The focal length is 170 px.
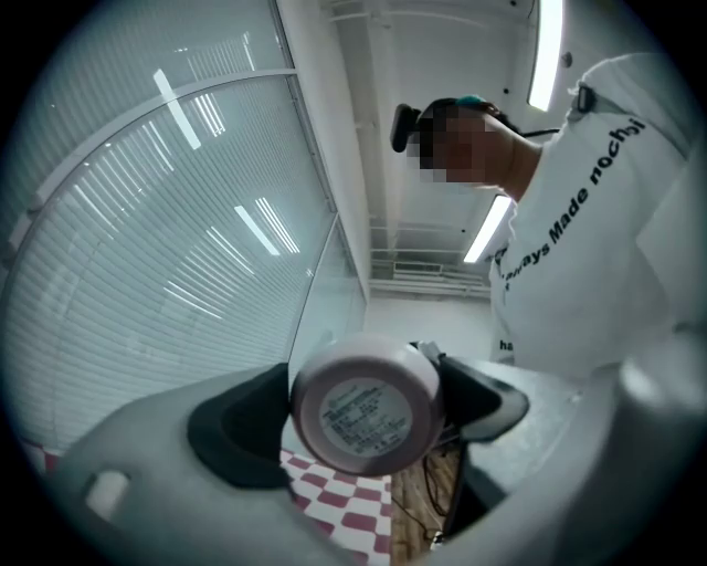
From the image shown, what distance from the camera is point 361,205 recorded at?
2.360m

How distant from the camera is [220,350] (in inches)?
18.81

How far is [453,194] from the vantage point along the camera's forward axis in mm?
2118

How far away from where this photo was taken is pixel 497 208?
150.4 cm

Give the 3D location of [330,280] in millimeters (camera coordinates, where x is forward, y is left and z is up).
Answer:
(1518, 277, 19)

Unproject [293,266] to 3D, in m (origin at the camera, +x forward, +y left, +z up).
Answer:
(0.939, 0.398, 0.090)

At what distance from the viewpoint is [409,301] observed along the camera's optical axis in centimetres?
361.3

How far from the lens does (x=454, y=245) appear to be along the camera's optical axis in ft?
9.796

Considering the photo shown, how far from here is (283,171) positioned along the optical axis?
29.58 inches

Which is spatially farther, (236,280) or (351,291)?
(351,291)

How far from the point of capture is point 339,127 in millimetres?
1242

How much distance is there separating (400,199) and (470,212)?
115.3cm

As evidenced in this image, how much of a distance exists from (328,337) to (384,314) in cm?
212.6

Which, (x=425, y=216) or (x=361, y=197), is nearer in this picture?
(x=361, y=197)

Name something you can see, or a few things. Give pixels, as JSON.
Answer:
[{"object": "cup", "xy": [366, 411]}]

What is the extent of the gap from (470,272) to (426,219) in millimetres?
1664

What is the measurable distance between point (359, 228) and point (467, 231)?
6.360ft
